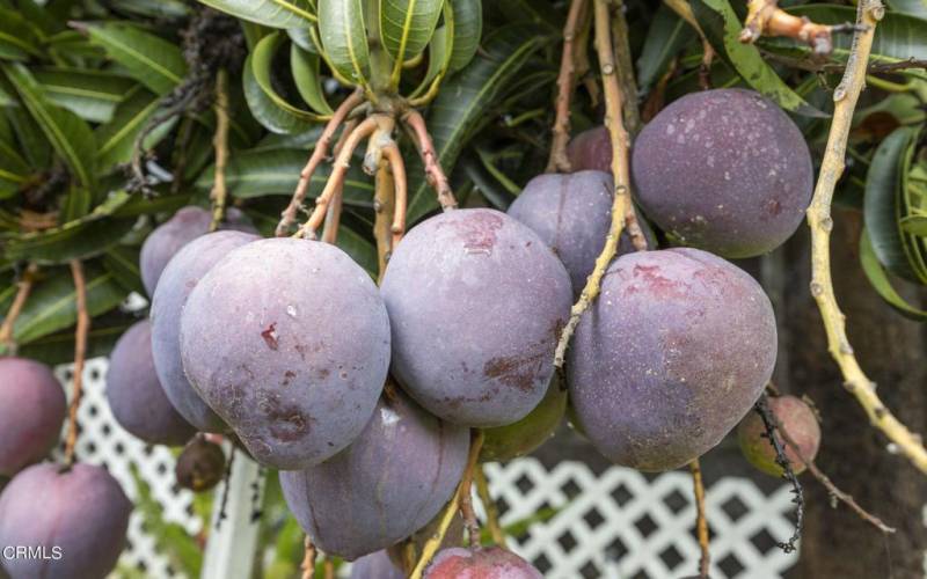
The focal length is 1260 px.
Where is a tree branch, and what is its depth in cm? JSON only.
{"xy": [77, 359], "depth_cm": 77.4}
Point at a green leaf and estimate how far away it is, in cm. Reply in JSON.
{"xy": [471, 103], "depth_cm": 65.1}
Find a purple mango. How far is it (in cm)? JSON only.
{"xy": [289, 347], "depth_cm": 49.7}
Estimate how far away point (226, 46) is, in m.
0.750
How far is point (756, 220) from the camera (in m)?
0.560
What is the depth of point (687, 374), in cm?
50.8
